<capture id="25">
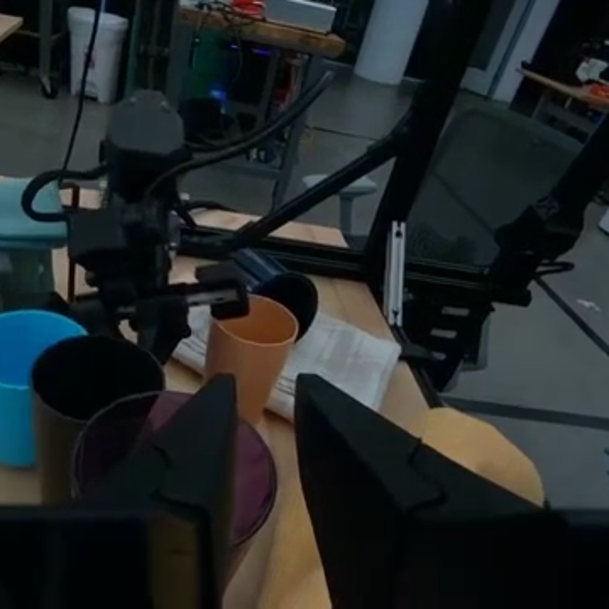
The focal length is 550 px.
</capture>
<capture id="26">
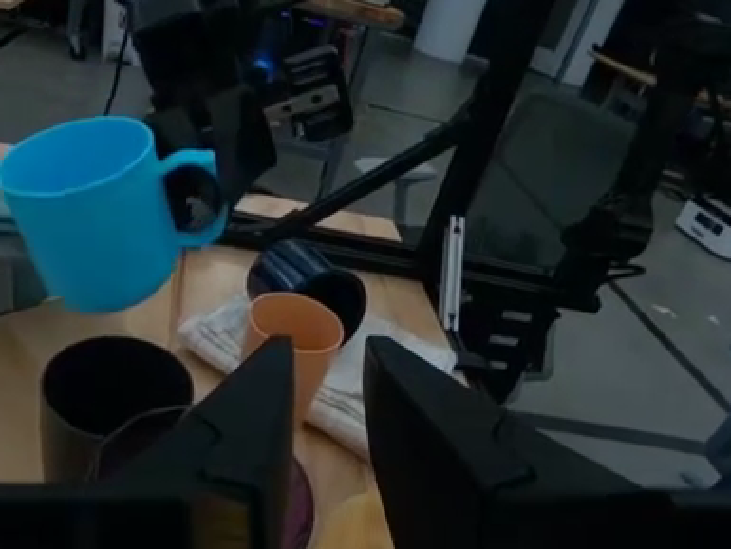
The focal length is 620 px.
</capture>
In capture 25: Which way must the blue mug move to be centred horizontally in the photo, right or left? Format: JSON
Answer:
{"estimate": "right"}
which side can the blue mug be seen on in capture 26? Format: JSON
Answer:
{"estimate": "left"}
